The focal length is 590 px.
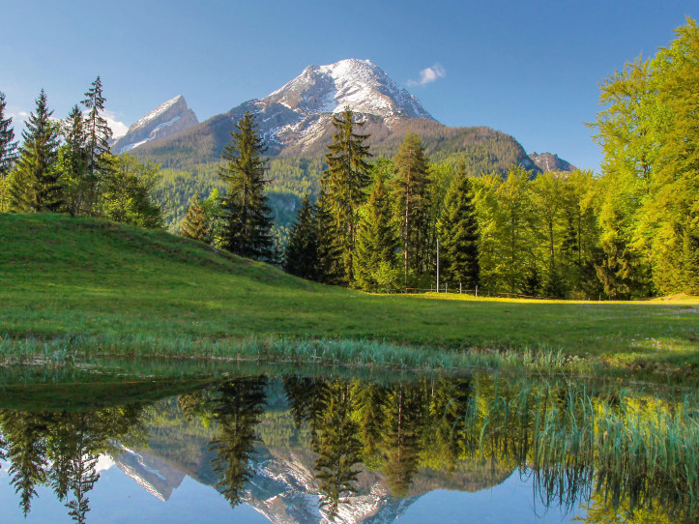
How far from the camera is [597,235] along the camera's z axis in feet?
222

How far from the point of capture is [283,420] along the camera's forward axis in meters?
10.3

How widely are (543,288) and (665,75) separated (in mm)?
25512

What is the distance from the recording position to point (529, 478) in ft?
24.5

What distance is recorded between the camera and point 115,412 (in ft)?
33.1

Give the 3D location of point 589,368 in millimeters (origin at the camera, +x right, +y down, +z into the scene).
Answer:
(6382, 2869, 15699)

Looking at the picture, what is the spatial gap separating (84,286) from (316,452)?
1032 inches

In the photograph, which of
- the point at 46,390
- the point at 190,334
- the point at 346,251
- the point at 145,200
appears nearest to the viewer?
the point at 46,390

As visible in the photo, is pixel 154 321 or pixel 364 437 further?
pixel 154 321

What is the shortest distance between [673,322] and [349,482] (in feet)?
65.2

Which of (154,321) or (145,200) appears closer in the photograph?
(154,321)

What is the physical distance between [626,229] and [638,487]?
48984 millimetres

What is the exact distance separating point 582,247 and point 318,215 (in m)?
30.4

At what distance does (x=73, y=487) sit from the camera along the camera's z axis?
6498mm

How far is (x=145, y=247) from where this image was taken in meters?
44.2

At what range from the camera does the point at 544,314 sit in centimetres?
2792

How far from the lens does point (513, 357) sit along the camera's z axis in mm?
16677

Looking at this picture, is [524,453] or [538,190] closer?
[524,453]

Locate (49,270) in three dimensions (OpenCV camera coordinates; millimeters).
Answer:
(-17649, 524, 34362)

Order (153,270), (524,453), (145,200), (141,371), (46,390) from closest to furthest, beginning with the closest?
(524,453)
(46,390)
(141,371)
(153,270)
(145,200)

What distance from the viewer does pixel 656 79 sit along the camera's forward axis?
48.9 meters

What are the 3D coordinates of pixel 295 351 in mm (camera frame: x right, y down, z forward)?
(-1623, 2687, 17427)

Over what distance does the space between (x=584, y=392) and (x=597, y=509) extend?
5.74 meters
